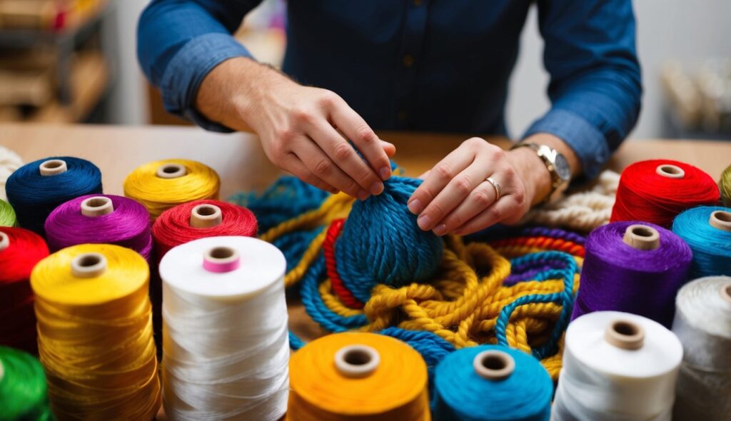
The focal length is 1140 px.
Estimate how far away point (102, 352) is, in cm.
81.9
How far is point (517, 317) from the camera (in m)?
0.953
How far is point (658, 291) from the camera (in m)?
0.854
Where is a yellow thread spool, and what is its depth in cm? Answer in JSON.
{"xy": [171, 184], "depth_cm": 100.0}
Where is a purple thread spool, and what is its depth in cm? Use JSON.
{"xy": [632, 271], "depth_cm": 84.7}
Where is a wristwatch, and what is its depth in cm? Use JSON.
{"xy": [552, 167], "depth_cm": 110.2}
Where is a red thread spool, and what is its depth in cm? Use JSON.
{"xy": [200, 223], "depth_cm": 91.4}
